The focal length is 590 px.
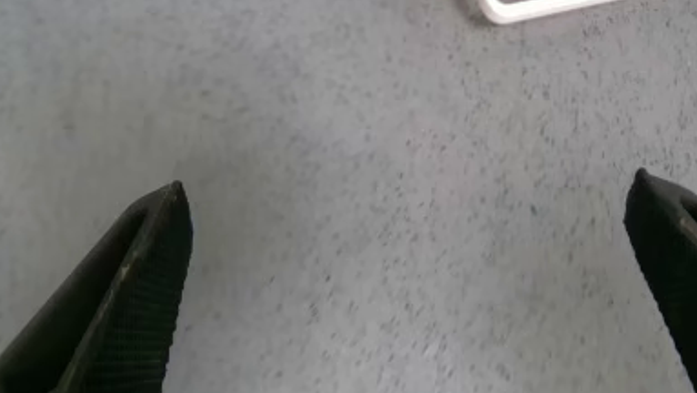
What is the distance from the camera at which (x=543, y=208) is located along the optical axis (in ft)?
1.404

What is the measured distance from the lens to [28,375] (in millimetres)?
77

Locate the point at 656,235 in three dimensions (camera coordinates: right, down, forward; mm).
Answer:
(56, 7, 106)

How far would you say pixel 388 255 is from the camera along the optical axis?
1.359 feet

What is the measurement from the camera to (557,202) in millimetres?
429

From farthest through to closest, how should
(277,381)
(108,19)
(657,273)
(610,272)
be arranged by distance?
(108,19) > (610,272) > (277,381) > (657,273)

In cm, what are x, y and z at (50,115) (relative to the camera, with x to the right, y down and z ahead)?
(-21.3, -5.8, 42.7)

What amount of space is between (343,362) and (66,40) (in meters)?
0.309

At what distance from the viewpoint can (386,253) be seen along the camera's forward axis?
0.414 m

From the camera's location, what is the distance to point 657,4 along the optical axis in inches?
18.63

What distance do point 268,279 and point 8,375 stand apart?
1.090 ft

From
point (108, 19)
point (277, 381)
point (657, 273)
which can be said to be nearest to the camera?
point (657, 273)

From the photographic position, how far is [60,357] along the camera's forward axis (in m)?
0.080

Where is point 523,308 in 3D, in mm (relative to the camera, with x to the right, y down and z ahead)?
(124, 79, 410)

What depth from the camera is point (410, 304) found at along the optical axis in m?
0.407

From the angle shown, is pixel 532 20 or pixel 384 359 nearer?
pixel 384 359

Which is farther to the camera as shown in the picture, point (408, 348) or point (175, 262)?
point (408, 348)

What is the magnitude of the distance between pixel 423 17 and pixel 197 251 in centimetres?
24.6

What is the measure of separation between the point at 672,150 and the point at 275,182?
302 millimetres

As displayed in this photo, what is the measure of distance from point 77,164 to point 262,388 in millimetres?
204

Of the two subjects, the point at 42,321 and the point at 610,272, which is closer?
the point at 42,321

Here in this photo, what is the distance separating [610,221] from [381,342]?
0.631 ft

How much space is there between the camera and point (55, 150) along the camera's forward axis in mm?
421
